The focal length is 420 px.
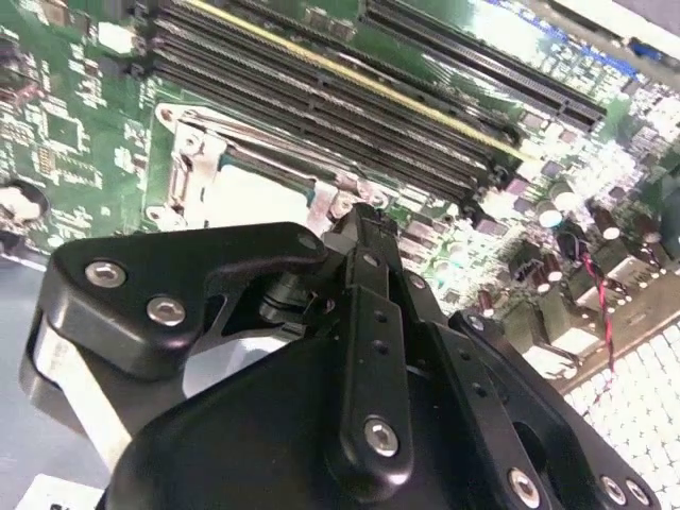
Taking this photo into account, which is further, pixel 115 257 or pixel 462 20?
pixel 462 20

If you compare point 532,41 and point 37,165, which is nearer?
point 532,41

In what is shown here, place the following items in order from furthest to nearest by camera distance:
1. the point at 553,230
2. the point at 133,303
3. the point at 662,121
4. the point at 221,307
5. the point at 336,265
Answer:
1. the point at 553,230
2. the point at 662,121
3. the point at 336,265
4. the point at 221,307
5. the point at 133,303

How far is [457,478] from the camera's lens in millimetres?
70

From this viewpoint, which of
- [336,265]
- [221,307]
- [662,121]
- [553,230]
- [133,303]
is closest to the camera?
[133,303]

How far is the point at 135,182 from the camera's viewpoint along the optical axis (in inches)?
7.74

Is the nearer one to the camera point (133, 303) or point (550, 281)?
point (133, 303)

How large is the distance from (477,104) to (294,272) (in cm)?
9.8

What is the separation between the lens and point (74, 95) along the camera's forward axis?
0.565 ft

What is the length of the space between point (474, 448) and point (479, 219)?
0.11 m

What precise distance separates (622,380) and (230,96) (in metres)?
0.19

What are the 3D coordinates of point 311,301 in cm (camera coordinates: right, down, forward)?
(-0.7, 1.3, 11.0)

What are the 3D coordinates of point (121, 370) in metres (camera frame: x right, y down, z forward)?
(-0.035, 0.019, 0.067)

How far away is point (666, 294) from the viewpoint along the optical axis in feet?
0.54

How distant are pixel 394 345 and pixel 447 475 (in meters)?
0.03

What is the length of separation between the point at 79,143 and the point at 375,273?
156 mm

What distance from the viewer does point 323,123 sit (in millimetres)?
165

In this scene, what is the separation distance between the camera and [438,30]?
132mm

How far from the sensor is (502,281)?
0.20 m

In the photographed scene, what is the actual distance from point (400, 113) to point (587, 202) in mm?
87

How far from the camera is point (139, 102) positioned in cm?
17.1

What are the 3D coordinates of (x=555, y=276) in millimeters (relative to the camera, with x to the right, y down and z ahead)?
(95, 10, 184)

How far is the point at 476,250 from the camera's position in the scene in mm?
195
